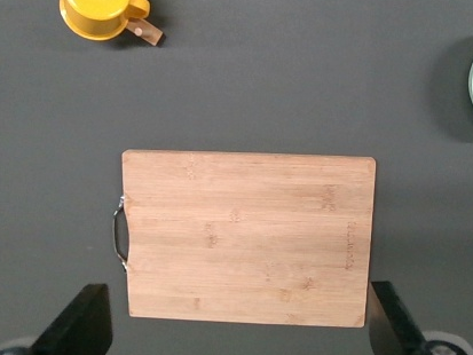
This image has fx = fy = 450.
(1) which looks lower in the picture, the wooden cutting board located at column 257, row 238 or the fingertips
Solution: In the picture, the fingertips appear lower than the wooden cutting board located at column 257, row 238.
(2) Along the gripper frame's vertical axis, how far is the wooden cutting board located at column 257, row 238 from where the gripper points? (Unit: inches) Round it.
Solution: Move the gripper 4 inches down.
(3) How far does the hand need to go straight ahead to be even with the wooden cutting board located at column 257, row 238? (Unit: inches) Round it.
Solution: 17 inches ahead.
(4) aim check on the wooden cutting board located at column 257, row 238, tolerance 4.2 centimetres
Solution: nope
